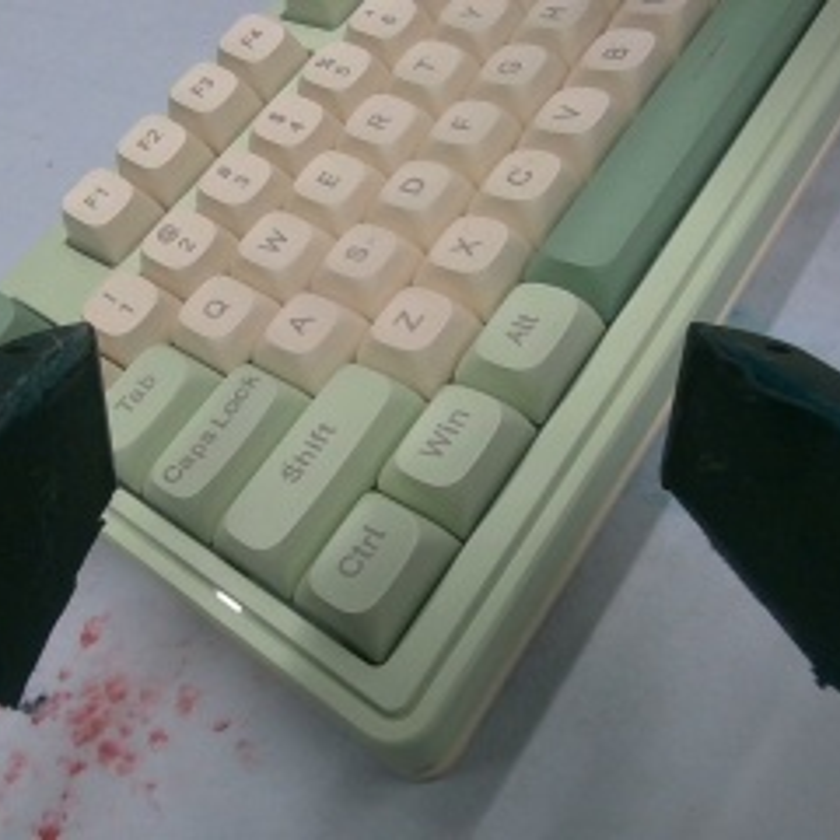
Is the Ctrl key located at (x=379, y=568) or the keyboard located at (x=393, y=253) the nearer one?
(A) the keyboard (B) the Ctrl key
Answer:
B
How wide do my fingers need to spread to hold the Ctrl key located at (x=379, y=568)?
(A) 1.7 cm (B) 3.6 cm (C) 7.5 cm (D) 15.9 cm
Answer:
A
